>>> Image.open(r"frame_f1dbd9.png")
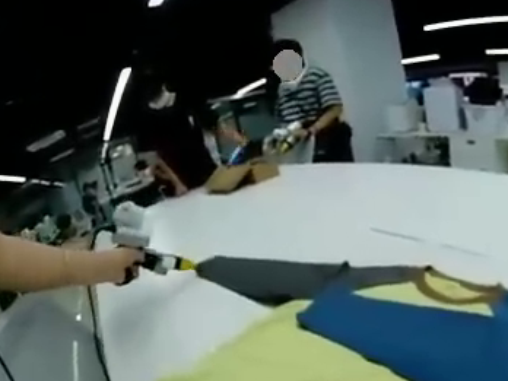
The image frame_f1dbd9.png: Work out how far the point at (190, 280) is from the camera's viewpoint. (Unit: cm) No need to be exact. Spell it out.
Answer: sixty-two centimetres
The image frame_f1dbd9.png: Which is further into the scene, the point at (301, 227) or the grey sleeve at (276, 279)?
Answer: the point at (301, 227)
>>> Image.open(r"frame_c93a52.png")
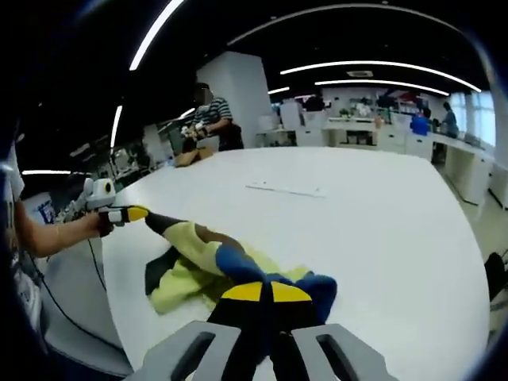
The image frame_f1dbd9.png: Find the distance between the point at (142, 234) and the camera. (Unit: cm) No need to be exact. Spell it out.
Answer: fifty-four centimetres
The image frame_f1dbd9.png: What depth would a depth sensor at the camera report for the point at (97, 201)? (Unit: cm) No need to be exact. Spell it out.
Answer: four hundred seventy centimetres
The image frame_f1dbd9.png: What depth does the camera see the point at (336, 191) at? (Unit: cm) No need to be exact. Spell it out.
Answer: ninety-five centimetres
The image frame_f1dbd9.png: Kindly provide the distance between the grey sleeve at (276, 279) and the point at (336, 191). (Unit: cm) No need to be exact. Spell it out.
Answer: fifty-two centimetres
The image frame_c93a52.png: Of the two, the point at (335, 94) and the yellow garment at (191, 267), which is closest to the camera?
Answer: the yellow garment at (191, 267)
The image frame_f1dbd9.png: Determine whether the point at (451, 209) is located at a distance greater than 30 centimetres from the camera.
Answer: yep
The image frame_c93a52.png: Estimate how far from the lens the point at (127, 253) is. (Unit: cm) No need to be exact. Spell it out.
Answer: thirty-six centimetres
